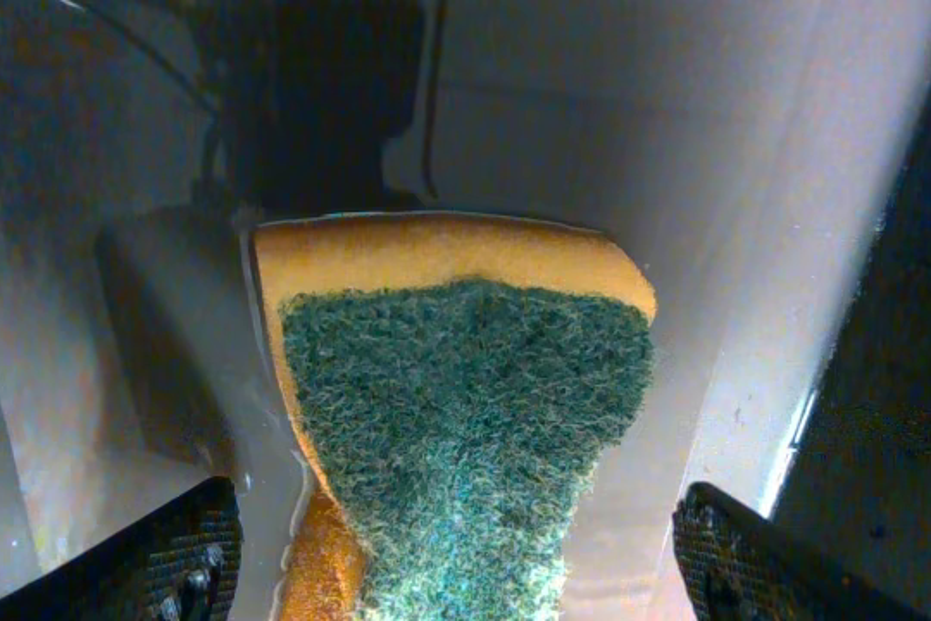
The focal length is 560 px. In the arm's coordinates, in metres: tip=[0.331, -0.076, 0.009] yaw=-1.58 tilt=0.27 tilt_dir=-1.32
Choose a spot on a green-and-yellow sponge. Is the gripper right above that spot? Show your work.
Green-and-yellow sponge: pixel (464, 414)
Going straight down, the gripper lands at: (455, 509)
Offset right in the image ≈ 0.000 m
Offset up in the image ≈ 0.022 m
Image right, in the arm's axes = (cos(yaw), sin(yaw)) = (cos(-1.58), sin(-1.58)) = (-0.009, -1.000)
Image up, in the arm's axes = (-sin(yaw), cos(yaw)) = (1.000, -0.009)
Move = offset right · image right + offset up · image up = 0.000 · (-0.009, -1.000) + 0.022 · (1.000, -0.009) = (0.022, 0.000) m
Goal = tip + move = (0.331, -0.076) + (0.022, 0.000) = (0.353, -0.076) m
Length of the move = √(0.022² + 0.000²) = 0.022 m
Lined up (within 0.02 m)? 0.022 ≥ 0.02, so no
